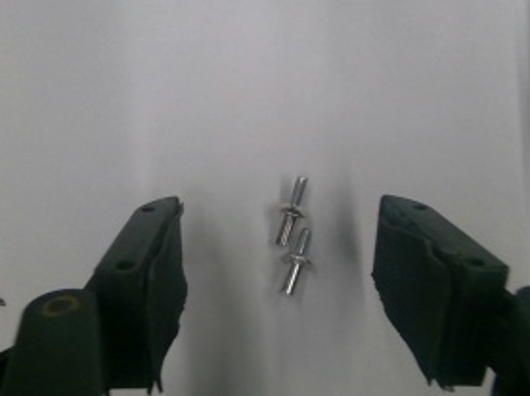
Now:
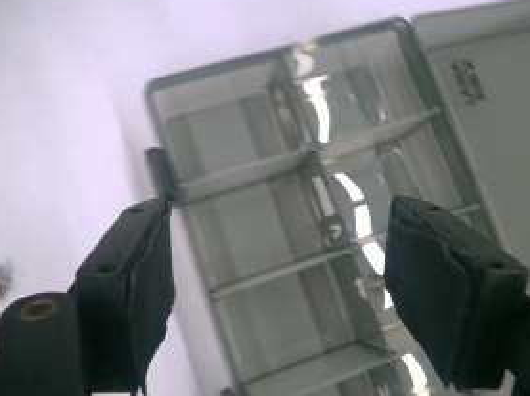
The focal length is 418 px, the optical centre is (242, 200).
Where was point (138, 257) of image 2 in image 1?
on the gripper
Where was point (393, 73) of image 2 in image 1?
out of view
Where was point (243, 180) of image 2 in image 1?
out of view
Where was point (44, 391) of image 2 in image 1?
on the gripper
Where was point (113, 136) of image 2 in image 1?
out of view
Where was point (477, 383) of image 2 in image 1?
on the gripper
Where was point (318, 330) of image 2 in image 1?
out of view
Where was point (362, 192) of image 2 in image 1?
out of view
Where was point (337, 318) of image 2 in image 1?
out of view
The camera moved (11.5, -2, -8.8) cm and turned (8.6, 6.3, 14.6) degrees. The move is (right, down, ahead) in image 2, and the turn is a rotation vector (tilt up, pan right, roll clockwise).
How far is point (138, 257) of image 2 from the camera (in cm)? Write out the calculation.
In image 1: it moves with the camera, so can't triangulate
Depth by eye ≈ 7.7 cm
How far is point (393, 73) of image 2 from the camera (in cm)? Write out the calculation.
In image 1: out of view, so can't triangulate
Depth by eye ≈ 23.7 cm
